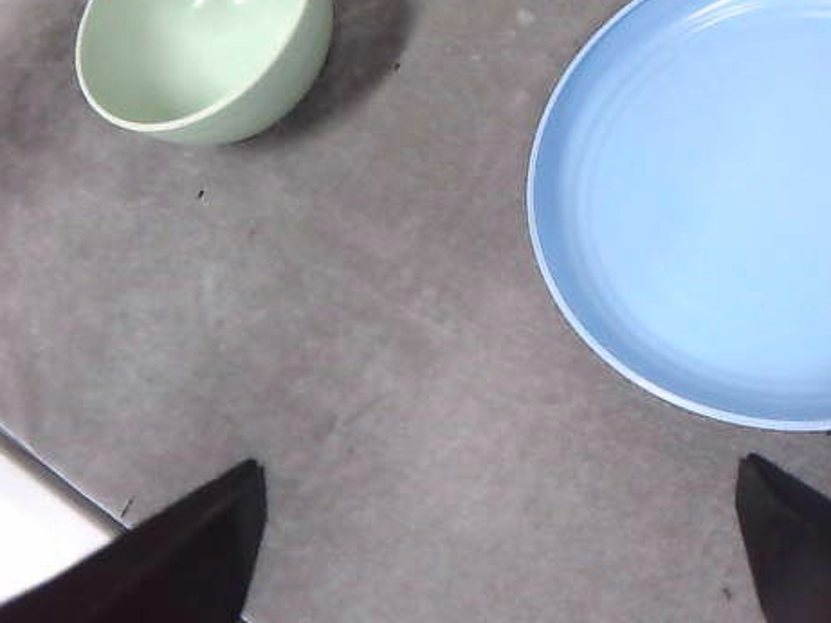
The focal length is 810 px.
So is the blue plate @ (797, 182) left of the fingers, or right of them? Looks like right.
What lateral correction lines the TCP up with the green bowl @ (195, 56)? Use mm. My estimate is 162 millimetres to the left.
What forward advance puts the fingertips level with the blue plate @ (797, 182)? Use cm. Roughly 21.4 centimetres.
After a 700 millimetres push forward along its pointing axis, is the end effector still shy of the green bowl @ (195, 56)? No.
